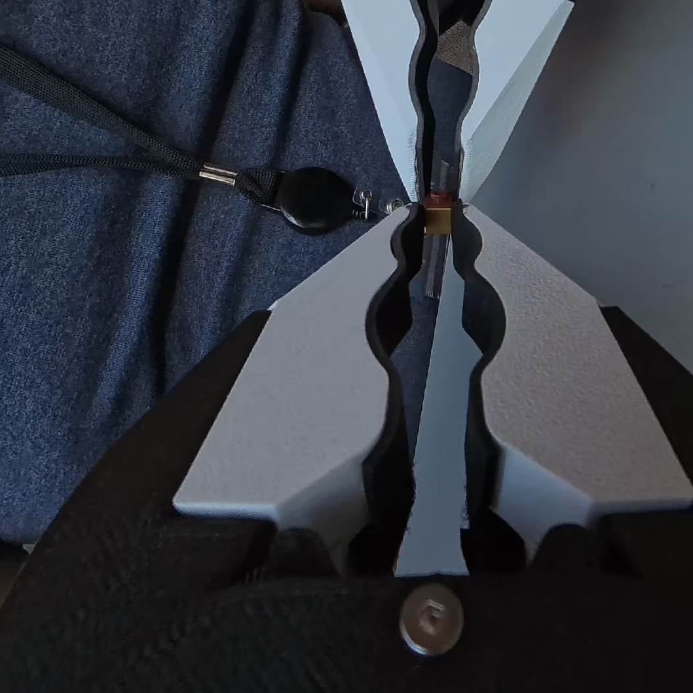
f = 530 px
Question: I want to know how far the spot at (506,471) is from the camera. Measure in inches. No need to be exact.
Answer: roughly 3in

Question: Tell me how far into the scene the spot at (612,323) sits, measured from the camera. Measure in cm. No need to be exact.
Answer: roughly 8cm

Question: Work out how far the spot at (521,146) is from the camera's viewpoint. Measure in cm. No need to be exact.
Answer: roughly 21cm

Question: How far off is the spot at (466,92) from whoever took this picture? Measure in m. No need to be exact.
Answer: roughly 0.26m

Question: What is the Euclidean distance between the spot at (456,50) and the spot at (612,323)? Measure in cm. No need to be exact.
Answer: roughly 24cm

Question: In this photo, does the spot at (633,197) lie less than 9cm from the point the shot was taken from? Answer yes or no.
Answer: no

